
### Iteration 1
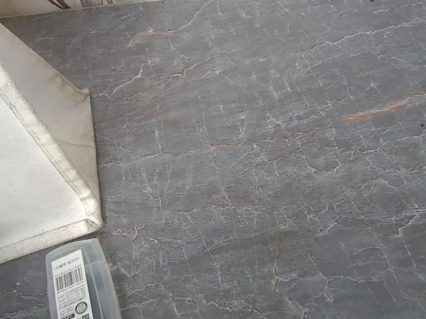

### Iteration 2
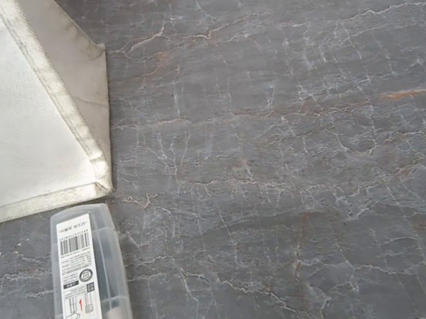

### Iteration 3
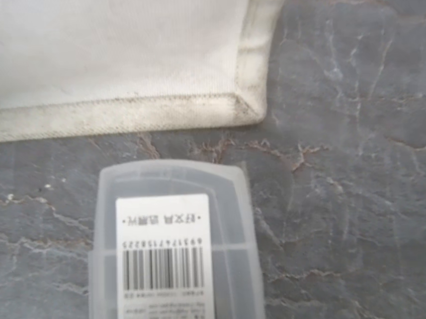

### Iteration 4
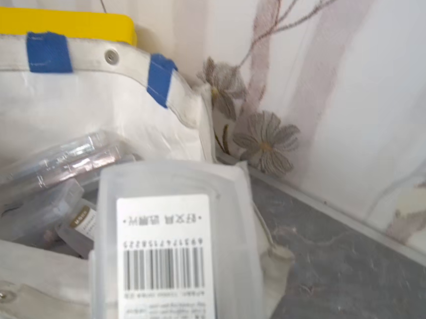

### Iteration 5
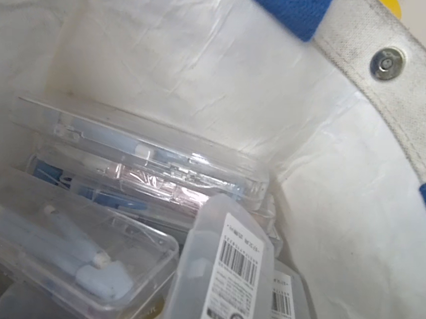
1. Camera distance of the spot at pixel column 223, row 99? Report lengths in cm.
17.8
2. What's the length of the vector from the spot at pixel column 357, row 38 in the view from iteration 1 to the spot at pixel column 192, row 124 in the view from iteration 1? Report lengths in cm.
17.2
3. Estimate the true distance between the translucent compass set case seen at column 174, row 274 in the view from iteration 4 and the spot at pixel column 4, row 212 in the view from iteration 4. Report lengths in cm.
32.4
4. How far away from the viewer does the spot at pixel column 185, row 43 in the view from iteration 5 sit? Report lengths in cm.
16.1
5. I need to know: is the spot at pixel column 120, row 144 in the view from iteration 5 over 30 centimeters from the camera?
No
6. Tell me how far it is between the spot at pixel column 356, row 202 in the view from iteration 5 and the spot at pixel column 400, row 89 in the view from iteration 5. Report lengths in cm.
5.2
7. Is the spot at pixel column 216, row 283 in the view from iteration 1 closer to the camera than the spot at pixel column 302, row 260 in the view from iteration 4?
Yes
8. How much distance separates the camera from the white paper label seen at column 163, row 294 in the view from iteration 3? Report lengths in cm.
7.2
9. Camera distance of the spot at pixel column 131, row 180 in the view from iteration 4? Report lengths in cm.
8.0
